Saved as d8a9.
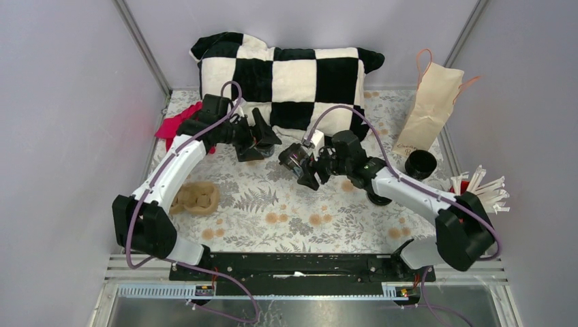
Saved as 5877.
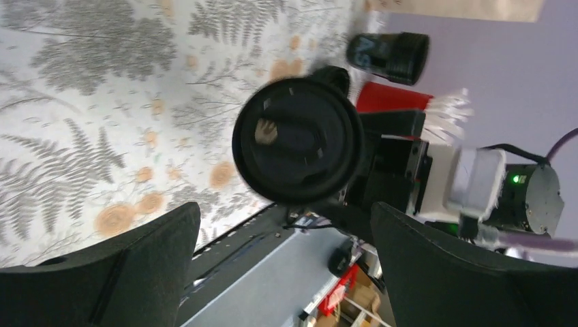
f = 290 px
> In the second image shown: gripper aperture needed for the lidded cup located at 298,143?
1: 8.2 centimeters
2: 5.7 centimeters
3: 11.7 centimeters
1
